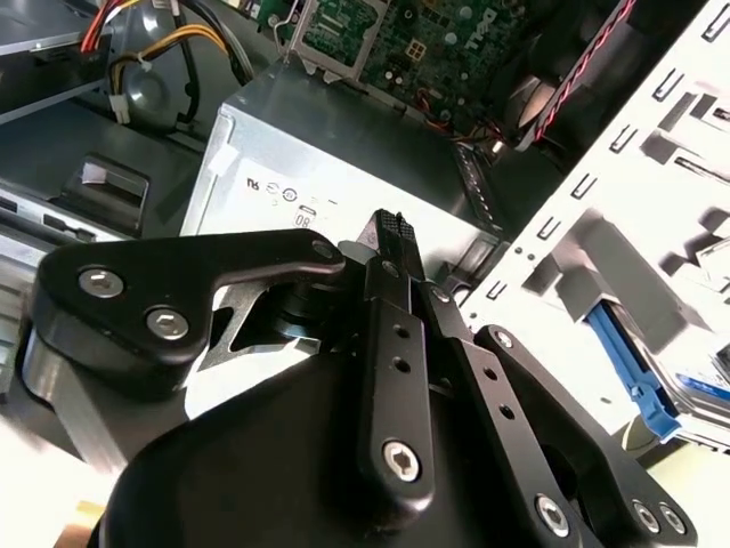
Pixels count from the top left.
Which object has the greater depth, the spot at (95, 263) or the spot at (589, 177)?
spot at (589, 177)
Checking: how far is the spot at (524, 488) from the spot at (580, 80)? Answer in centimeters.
16.0
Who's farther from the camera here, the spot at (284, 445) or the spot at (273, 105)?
spot at (273, 105)
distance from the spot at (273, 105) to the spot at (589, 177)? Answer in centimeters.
14.3
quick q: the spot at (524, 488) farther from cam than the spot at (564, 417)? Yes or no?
No
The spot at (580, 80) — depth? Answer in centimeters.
17.2
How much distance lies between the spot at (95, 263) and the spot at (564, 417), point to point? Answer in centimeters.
9.9
